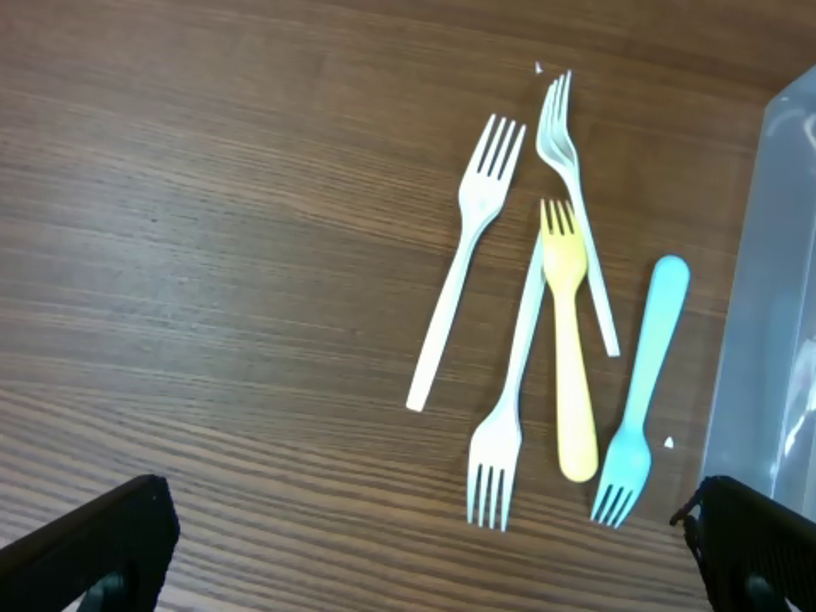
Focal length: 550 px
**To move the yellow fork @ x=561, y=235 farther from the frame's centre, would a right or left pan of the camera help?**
left

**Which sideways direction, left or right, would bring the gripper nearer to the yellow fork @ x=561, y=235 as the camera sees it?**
right

